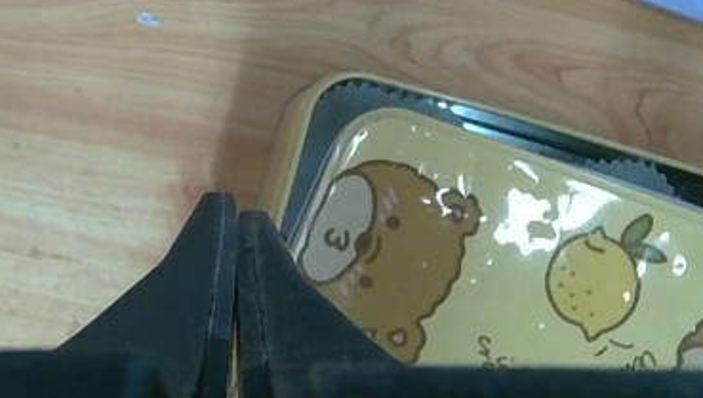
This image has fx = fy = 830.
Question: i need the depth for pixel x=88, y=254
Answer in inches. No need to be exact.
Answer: The estimated depth of pixel x=88, y=254 from the camera is 13in.

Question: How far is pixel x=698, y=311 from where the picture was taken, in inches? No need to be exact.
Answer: From where the picture was taken, pixel x=698, y=311 is about 11in away.

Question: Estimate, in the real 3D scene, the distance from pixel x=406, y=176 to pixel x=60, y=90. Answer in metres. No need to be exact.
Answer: From pixel x=406, y=176 to pixel x=60, y=90 it is 0.15m.

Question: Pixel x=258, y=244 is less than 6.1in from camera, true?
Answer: yes

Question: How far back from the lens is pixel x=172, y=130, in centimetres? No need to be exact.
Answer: Pixel x=172, y=130 sits 34cm from the camera.

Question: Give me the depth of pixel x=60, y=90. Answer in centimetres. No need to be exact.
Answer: In camera coordinates, pixel x=60, y=90 has a depth of 33cm.

